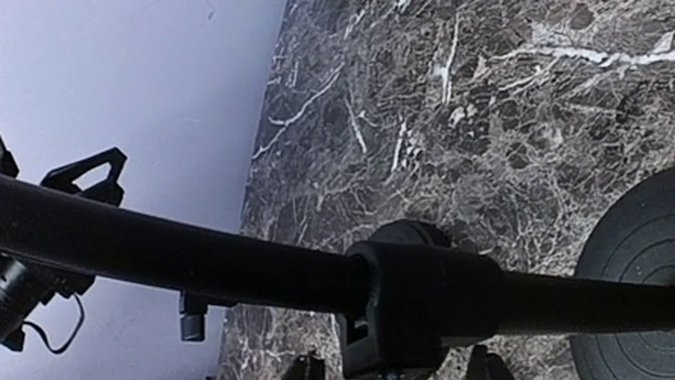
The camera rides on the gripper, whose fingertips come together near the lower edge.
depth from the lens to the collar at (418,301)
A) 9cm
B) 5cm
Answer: A
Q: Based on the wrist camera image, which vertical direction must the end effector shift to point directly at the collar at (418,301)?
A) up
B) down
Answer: A
